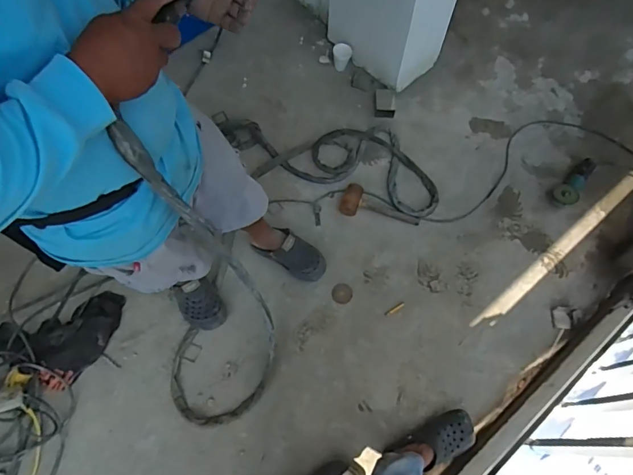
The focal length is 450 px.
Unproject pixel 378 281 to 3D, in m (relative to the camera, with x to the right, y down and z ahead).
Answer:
(0.204, 0.144, 1.471)

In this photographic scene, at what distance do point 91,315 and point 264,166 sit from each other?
74.6 cm

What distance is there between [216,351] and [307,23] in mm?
1401

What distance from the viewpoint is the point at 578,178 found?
5.168ft

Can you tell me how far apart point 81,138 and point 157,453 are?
107.3 cm

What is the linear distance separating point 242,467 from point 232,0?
3.836 ft

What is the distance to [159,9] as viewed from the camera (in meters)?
0.499

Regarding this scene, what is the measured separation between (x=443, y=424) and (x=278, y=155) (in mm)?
1027

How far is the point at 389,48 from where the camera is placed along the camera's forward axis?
1611 mm

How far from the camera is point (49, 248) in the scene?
715mm

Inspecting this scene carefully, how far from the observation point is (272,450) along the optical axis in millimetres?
1287

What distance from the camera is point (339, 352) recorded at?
1382 mm

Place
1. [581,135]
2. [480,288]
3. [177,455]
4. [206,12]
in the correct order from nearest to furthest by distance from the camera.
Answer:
[206,12], [177,455], [480,288], [581,135]

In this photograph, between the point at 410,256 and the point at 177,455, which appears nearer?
the point at 177,455

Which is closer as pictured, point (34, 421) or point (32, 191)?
point (32, 191)

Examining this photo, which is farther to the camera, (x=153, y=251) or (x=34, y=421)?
(x=34, y=421)

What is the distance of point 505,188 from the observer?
5.312 ft

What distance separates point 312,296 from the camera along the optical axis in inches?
56.58

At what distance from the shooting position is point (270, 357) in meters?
1.335

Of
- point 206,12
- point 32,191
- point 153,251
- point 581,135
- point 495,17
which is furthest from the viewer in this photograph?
point 495,17

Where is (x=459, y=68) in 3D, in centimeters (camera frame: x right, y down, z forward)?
(57.9, -68.5, 180.8)

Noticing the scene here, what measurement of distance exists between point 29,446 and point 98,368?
266 millimetres

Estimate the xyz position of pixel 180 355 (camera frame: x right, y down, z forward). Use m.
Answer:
(-0.416, 0.360, 1.373)
